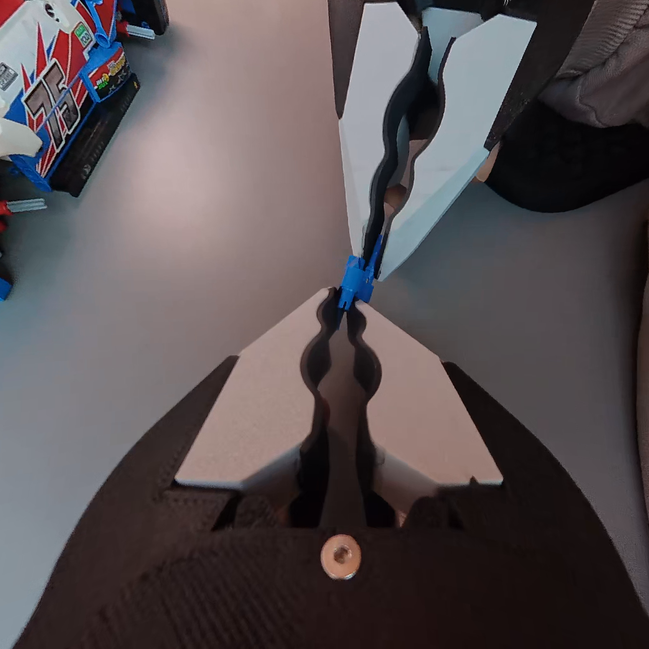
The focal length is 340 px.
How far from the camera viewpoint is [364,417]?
7.7cm

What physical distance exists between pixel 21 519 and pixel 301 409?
0.127 meters

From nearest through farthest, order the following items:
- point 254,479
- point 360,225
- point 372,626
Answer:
point 372,626, point 254,479, point 360,225

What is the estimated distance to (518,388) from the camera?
0.164 m

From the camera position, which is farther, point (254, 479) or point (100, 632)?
point (254, 479)

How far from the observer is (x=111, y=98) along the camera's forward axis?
8.35 inches

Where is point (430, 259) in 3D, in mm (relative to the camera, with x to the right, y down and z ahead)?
(63, -37, 193)

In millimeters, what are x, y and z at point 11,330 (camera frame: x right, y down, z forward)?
(-137, 3, 158)

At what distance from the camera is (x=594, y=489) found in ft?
0.483

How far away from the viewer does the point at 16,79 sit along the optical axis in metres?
0.163

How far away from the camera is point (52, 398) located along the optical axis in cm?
14.8

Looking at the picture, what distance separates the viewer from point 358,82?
135mm

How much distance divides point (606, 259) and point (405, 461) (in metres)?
0.223

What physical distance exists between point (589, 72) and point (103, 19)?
0.285 m

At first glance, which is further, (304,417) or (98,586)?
(304,417)

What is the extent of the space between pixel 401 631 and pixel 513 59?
160 millimetres

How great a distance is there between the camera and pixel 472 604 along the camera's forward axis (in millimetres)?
44

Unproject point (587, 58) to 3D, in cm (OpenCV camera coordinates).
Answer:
(15.4, -15.5, 18.8)

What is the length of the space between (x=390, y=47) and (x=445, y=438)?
14.3cm

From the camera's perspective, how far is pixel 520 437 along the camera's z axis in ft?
0.232

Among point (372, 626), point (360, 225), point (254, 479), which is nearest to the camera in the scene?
point (372, 626)

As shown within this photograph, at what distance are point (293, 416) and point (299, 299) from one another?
104 mm
